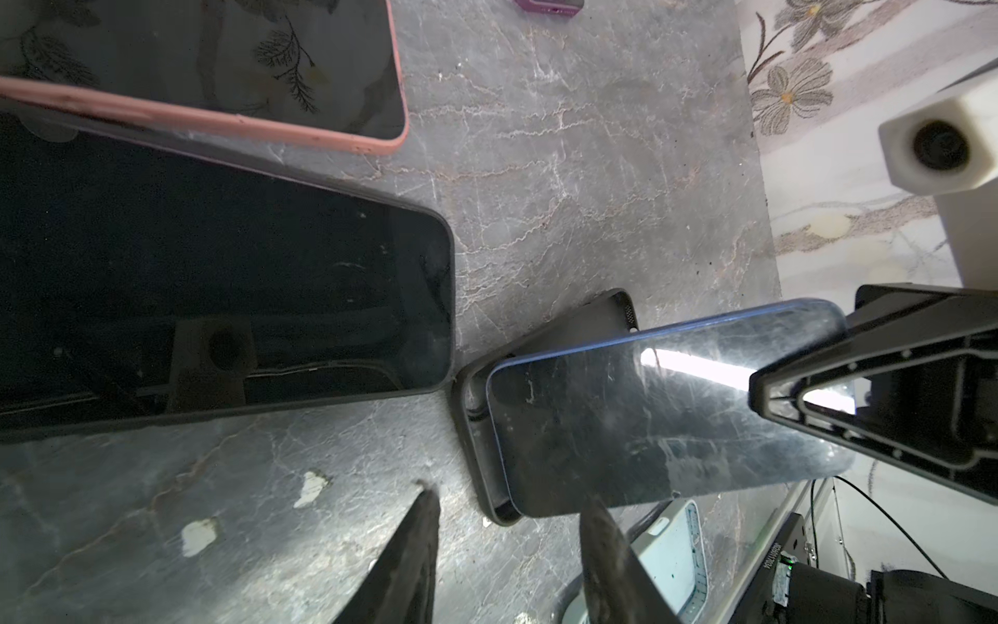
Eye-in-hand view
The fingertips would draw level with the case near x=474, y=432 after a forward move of 5.7 cm.
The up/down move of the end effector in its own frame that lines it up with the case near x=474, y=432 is 3.1 cm down.
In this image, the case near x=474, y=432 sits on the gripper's left.
